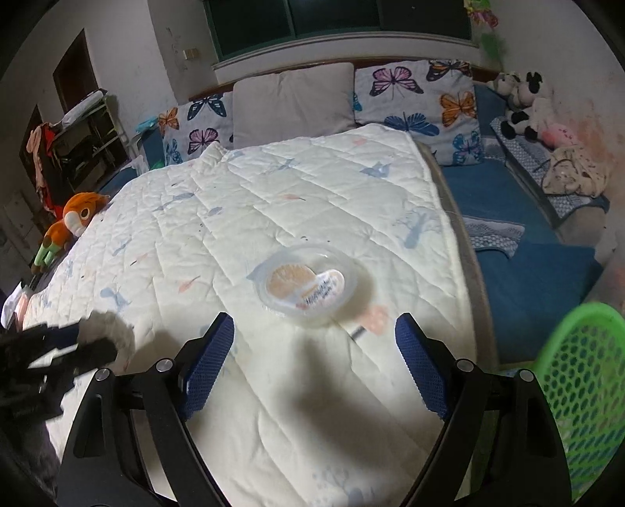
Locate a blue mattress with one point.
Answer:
[540, 286]

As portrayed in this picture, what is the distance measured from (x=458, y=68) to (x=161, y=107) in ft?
5.739

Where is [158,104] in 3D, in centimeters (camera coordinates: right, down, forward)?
(-106.6, -100.9, 115.5)

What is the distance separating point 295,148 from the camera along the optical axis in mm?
412

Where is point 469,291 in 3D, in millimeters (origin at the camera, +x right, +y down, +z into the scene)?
(132, 34, 174)

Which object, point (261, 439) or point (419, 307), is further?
point (419, 307)

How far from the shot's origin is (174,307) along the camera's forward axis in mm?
207

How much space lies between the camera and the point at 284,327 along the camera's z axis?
6.93 inches

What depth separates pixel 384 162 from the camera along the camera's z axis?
0.322 m

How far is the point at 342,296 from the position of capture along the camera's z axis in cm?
15.9

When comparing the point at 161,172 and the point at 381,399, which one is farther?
the point at 161,172

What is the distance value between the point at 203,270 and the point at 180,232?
0.101 metres

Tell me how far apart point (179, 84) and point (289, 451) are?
1.856 meters

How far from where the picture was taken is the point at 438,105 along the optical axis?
2.468 ft

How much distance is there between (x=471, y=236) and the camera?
583 mm

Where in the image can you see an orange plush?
(70, 222)

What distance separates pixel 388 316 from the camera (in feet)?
0.544

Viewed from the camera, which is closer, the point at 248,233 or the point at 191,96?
the point at 248,233

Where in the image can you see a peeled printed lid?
(309, 285)

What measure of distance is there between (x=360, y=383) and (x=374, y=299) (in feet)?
0.216

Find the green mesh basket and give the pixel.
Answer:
(586, 386)

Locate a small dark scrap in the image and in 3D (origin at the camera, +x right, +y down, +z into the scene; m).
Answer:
[358,332], at (0.031, 0.057, 0.163)
